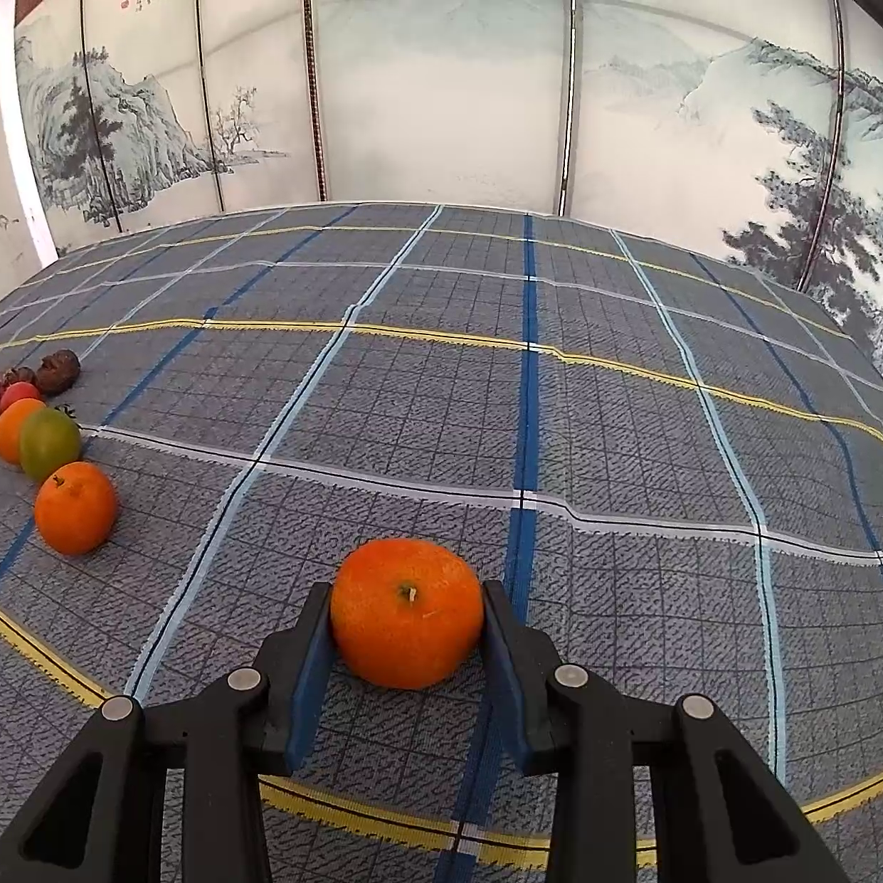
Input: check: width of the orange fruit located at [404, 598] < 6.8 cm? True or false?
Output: true
